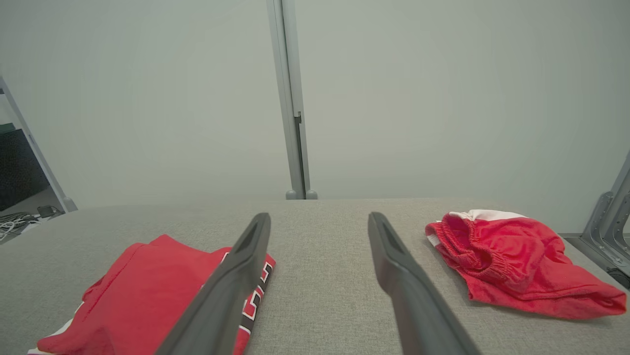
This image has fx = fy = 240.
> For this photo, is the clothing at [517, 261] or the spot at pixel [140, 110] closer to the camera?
the clothing at [517, 261]
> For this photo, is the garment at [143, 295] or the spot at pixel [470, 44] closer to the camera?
the garment at [143, 295]
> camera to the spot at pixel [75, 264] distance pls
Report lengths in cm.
approximately 36.8 cm
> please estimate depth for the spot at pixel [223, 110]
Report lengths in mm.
approximately 773 mm
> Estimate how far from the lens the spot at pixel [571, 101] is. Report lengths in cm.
approximately 63.2 cm
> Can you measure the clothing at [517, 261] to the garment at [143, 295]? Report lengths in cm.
approximately 40.5 cm
